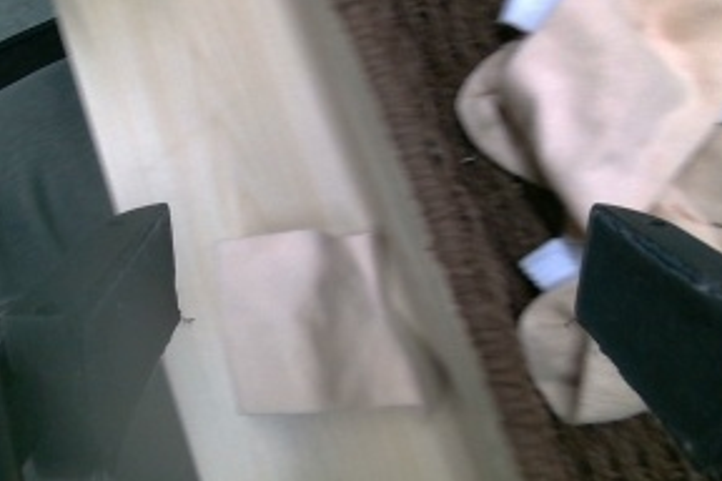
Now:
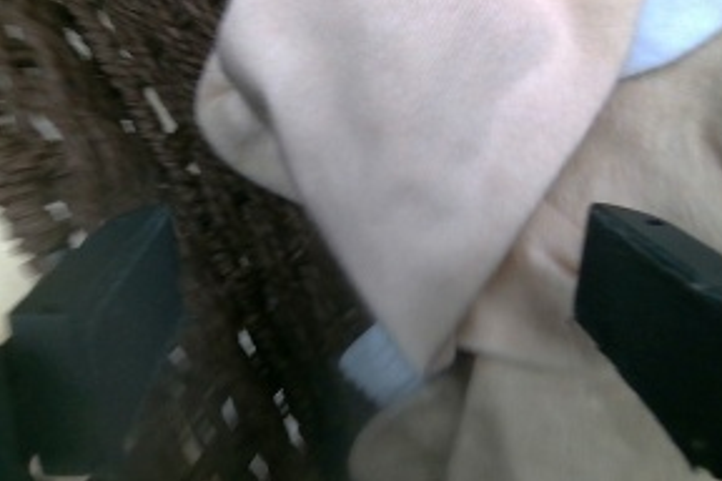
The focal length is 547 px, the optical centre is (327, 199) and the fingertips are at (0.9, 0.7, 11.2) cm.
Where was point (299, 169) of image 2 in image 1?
[545, 138]
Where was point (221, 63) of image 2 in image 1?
[490, 79]
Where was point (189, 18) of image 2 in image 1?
[456, 52]
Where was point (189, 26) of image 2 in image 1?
[455, 56]
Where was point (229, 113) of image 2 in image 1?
[481, 108]
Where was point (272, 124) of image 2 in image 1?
[524, 117]
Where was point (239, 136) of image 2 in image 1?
[486, 123]
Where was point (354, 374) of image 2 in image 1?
[528, 270]
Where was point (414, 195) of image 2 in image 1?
[617, 159]
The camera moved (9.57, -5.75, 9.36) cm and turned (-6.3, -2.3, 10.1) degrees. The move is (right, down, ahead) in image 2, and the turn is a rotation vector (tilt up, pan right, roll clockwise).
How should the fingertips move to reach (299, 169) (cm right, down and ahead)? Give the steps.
In image 1: (545, 138)
Lens distortion: small
Without the rotation = (545, 138) rotated by (6.3, 2.3, -10.1) degrees = (556, 34)
Shift in x = 556 - 299 = 257 px
Pixels from centre = 556 - 327 = 229 px
Depth = (focal length × move right - pixels from centre × move ahead) / shift = (547 × 9.57 - 229 × 9.36) / 257 = (5234.79 - 2143.44) / 257 = 3091.35 / 257 = 12.0 cm
Right of the camera = (x - centre x) × depth / focal length = (299 - 327) × 12.0 / 547 = -0.6 cm
Down from the camera = (y - centre y) × depth / focal length = (169 - 199) × 12.0 / 547 = -0.7 cm
Offset = (right, down, depth) - fingertips = (-0.6, -0.7, 12.0) - (0.9, 0.7, 11.2) = (-1.5, -1.4, 0.8) cm
Between the fingers? maybe
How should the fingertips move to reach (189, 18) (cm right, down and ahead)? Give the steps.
In image 1: (456, 52)
Lens distortion: small
Without the rotation = (456, 52) rotated by (6.3, 2.3, -10.1) degrees = (450, -40)
Shift in x = 450 - 189 = 261 px
Pixels from centre = 450 - 327 = 123 px
Depth = (focal length × move right - pixels from centre × move ahead) / shift = (547 × 9.57 - 123 × 9.36) / 261 = (5234.79 - 1151.28) / 261 = 4083.51 / 261 = 15.6 cm
Right of the camera = (x - centre x) × depth / focal length = (189 - 327) × 15.6 / 547 = -3.9 cm
Down from the camera = (y - centre y) × depth / focal length = (18 - 199) × 15.6 / 547 = -5.2 cm
Offset = (right, down, depth) - fingertips = (-3.9, -5.2, 15.6) - (0.9, 0.7, 11.2) = (-4.8, -5.9, 4.4) cm
Between the fingers? no
